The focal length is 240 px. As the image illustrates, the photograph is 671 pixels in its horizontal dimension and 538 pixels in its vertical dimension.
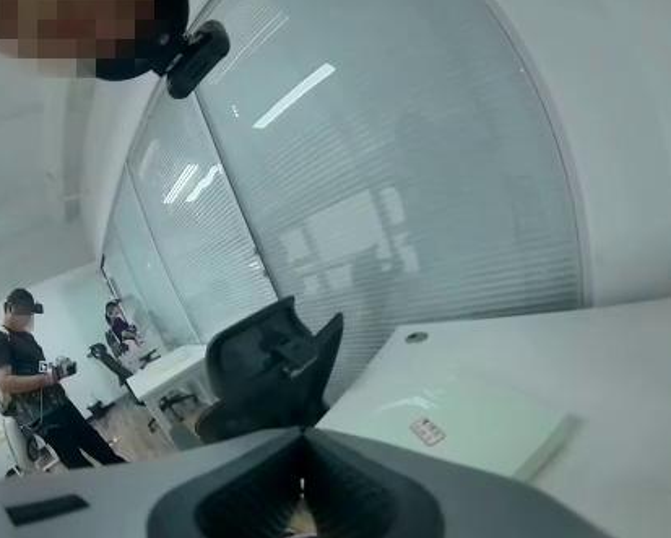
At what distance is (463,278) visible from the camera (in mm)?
667

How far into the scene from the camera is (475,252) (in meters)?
0.633

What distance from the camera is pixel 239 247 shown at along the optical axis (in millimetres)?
1082

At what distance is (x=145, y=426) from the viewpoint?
1.930 m

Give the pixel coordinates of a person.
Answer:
(31,369)

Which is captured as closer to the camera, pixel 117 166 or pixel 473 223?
pixel 473 223

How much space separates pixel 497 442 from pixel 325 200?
761 millimetres

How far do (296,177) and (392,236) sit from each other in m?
0.386

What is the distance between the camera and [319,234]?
2.834 feet

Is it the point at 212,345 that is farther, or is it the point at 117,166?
the point at 117,166

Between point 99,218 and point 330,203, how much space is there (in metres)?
3.076

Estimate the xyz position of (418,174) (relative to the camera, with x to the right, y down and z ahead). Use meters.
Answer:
(0.225, -0.257, 0.649)

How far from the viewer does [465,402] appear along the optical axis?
14.04 inches

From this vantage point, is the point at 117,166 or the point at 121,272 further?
the point at 121,272

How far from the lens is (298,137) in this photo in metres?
0.782

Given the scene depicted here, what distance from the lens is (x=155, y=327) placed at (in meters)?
2.189

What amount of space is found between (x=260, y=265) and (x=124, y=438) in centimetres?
288.7

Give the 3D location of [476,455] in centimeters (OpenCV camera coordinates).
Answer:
(19.3, 23.4, 24.5)

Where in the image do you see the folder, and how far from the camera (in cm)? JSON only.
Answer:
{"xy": [467, 425], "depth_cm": 30.6}
